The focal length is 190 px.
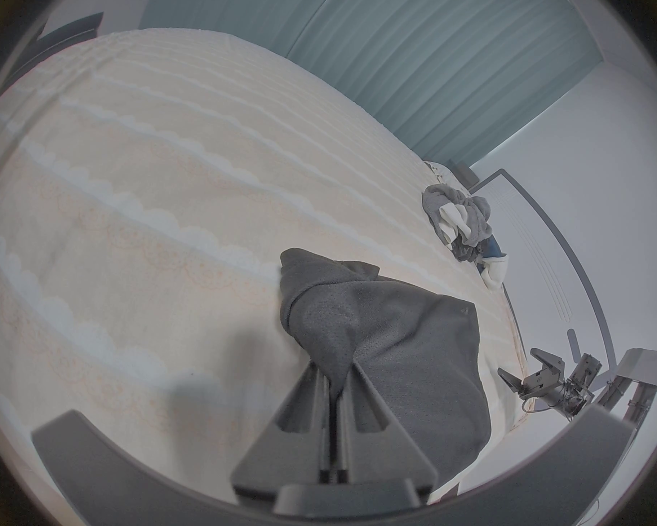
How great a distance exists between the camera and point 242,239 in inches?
4.78

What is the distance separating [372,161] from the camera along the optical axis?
0.375m

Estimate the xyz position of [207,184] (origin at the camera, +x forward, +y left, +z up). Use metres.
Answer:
(0.122, 0.093, 0.061)

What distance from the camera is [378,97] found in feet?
3.451

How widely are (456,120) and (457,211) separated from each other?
135.9 cm

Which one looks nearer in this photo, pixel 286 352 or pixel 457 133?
pixel 286 352

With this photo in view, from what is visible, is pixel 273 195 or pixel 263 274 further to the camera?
pixel 273 195

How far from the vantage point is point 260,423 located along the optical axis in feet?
0.252

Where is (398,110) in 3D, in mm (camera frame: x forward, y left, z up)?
(1105, -521, 1141)

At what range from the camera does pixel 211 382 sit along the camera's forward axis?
74 millimetres

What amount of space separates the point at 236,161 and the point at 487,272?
76.2 cm

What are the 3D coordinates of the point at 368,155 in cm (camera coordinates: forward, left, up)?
(38.2, -8.9, 24.2)

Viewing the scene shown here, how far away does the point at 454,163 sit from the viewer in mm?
1352

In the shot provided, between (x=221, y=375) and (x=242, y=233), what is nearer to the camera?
(x=221, y=375)

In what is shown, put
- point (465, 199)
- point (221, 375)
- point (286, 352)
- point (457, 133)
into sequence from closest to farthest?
point (221, 375), point (286, 352), point (465, 199), point (457, 133)

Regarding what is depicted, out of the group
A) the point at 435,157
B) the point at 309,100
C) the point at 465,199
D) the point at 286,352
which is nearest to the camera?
the point at 286,352

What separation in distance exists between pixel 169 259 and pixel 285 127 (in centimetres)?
24.4

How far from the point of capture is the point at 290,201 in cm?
16.6

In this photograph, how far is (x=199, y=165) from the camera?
12.4 centimetres

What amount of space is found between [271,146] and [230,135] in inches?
1.86

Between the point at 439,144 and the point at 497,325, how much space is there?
58.39 inches

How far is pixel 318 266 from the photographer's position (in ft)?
0.390

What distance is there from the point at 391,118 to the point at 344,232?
1.518 metres
